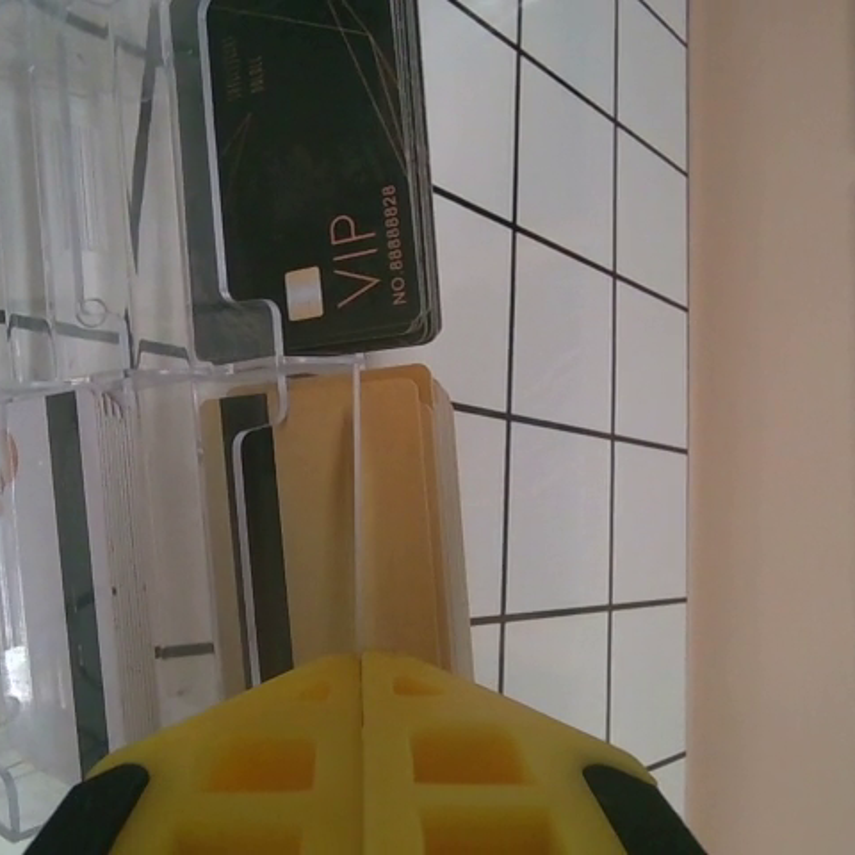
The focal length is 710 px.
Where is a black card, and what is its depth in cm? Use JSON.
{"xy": [317, 81], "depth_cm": 14.9}
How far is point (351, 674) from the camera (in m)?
0.083
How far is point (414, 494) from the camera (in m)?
0.141
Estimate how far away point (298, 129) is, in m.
0.150
